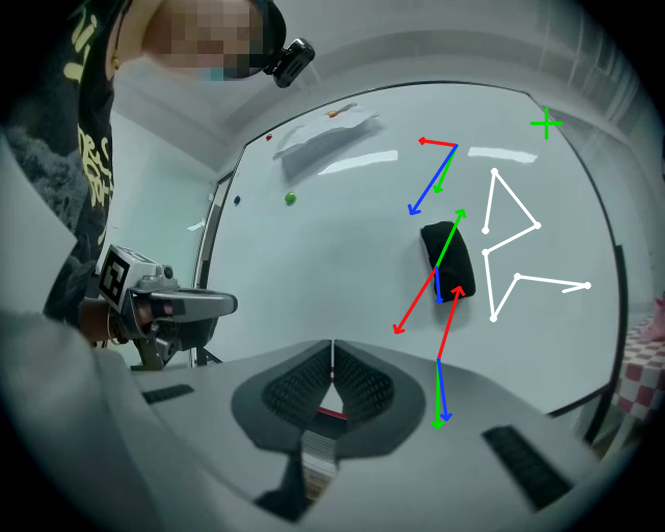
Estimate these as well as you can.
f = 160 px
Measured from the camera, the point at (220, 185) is 153.6 cm away.
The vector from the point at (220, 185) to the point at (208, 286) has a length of 175.0 cm.
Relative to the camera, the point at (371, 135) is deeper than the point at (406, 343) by 15.8 cm.
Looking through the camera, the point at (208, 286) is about 44.9 cm away.
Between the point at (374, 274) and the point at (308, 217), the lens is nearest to the point at (374, 274).
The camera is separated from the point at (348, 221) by 30.5 cm.
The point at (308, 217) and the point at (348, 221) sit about 10.3 cm from each other.
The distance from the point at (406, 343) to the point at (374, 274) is 11.7 cm.
